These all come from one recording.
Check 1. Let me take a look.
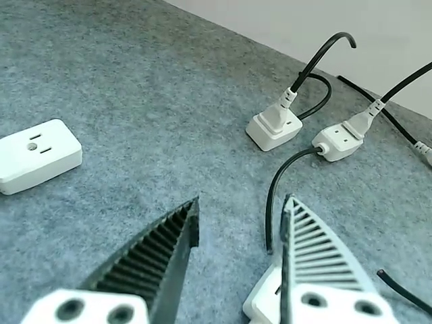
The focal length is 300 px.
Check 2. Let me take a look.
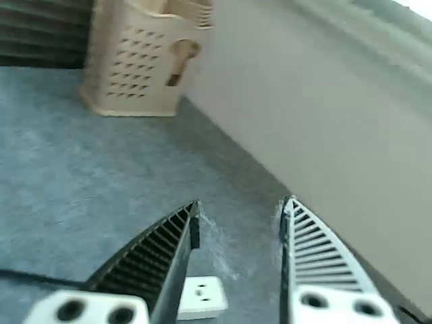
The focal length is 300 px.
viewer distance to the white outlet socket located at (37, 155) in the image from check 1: 18.2 centimeters
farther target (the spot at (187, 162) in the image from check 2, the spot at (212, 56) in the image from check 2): the spot at (212, 56) in the image from check 2
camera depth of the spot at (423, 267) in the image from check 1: 24.7 centimeters
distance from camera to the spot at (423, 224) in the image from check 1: 28.0 centimeters
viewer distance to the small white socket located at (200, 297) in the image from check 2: 25.9 centimeters
